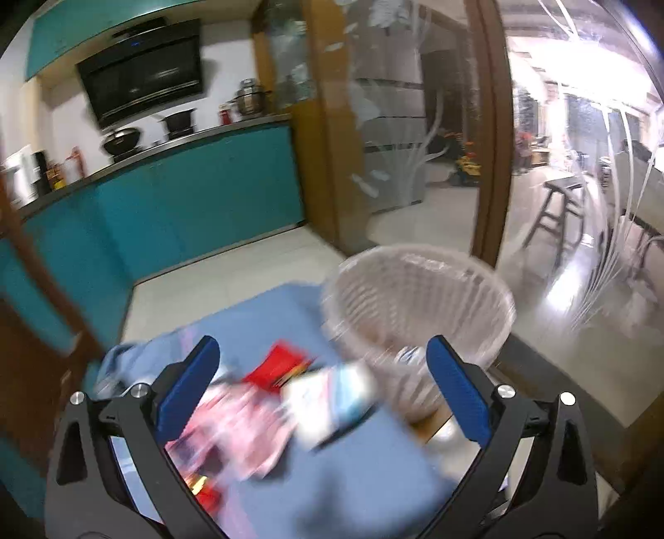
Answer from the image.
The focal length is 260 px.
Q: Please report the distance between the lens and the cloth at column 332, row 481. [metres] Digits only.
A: 0.185
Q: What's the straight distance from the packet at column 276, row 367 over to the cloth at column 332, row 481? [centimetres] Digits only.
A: 14.8
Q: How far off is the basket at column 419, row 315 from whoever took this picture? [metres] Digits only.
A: 0.461
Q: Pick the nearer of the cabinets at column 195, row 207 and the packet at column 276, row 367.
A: packet
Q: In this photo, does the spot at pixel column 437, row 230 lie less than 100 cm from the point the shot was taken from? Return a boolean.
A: true
